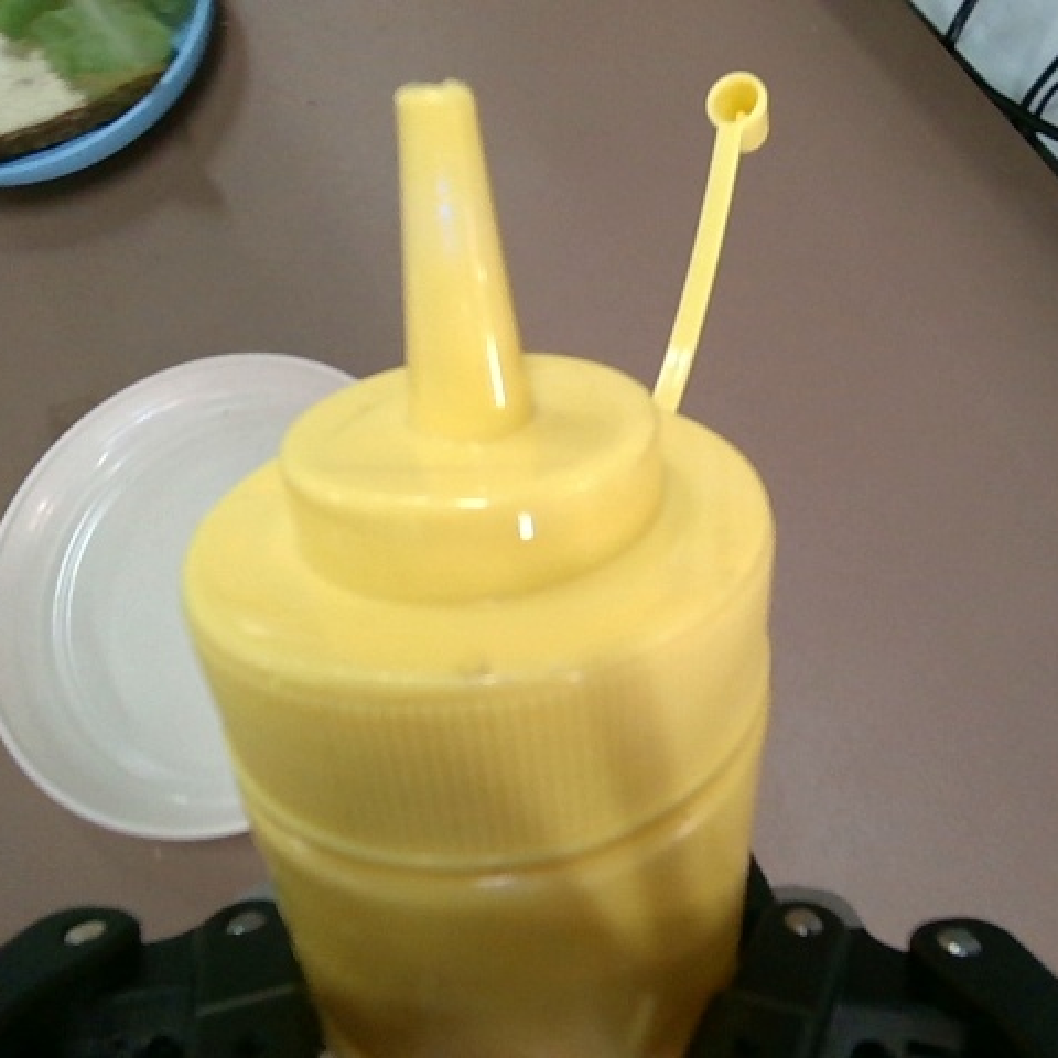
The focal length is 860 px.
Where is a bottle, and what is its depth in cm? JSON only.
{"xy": [492, 704], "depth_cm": 6.5}
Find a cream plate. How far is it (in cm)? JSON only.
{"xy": [100, 605], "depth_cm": 36.2}
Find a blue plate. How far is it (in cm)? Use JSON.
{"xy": [153, 111], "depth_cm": 41.7}
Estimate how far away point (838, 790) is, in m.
0.327
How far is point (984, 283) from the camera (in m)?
0.383
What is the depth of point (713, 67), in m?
0.426
